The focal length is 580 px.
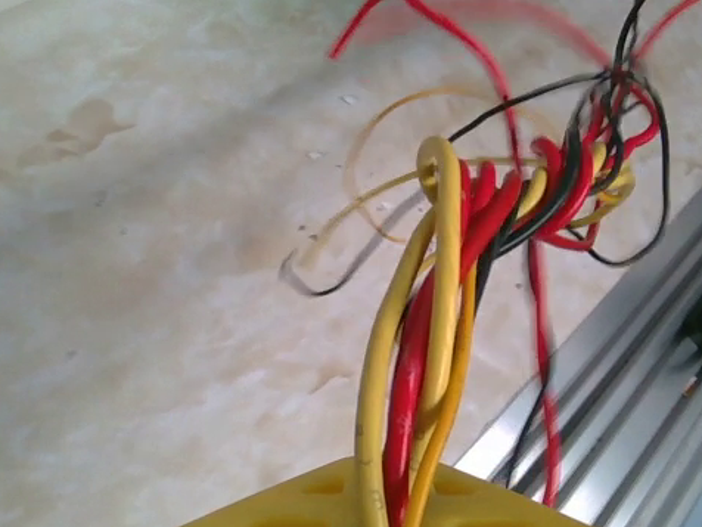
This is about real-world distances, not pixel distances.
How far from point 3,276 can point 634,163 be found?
0.438 meters

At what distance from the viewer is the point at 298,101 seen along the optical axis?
14.82 inches

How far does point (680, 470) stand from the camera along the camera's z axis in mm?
368

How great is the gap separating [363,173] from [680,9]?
1.197 ft

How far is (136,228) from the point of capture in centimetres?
31.8

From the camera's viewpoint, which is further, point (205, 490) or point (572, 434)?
point (572, 434)

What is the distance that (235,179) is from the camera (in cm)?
34.5

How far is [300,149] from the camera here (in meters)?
0.365

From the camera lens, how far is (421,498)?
0.214 feet

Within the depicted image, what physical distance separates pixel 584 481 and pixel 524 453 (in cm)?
4.6

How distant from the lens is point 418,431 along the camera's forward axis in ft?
0.222

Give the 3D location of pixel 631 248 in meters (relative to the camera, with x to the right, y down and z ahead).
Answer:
(0.210, -0.011, 0.421)

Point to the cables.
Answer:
(438, 288)

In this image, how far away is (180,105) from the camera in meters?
0.351

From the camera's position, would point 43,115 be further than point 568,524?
Yes

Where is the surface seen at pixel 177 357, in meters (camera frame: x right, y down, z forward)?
(-0.089, 0.049, 0.302)

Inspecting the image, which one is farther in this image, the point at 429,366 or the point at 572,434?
the point at 572,434

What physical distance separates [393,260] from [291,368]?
9.2cm
